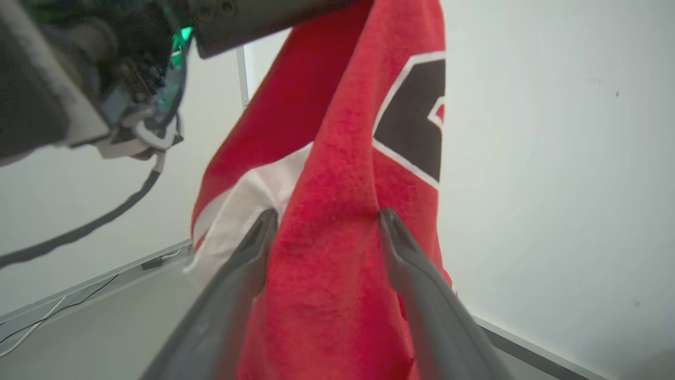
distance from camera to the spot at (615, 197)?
Approx. 40.4 centimetres
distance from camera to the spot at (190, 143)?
Approx. 73.9 centimetres
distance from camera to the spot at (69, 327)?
Approx. 58.4 centimetres
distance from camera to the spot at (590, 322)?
Approx. 47.4 centimetres
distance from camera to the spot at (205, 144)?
Approx. 77.6 centimetres
